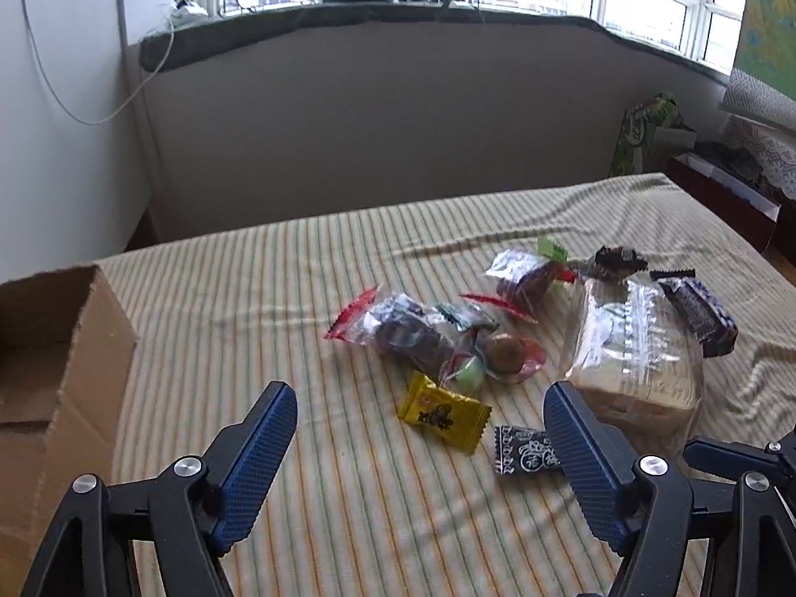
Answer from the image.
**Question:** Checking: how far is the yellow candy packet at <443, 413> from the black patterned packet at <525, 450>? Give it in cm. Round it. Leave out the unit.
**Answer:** 5

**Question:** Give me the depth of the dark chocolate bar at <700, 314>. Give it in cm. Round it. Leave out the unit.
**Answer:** 20

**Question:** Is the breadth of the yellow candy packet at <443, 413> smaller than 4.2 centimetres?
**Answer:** Yes.

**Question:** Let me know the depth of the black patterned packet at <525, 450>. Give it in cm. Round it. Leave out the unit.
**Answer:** 18

